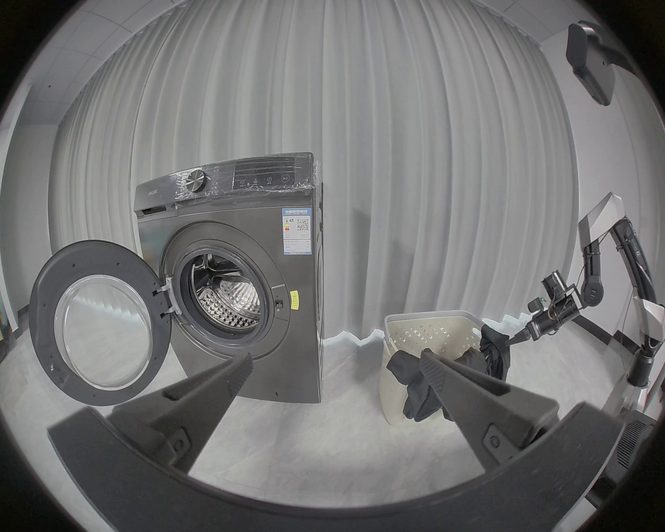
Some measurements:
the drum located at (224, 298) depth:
75.1 centimeters
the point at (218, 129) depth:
71.1 centimeters
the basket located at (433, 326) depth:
64.7 centimeters
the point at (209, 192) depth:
37.6 centimeters
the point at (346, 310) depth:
103.7 centimeters
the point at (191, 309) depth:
51.8 centimeters
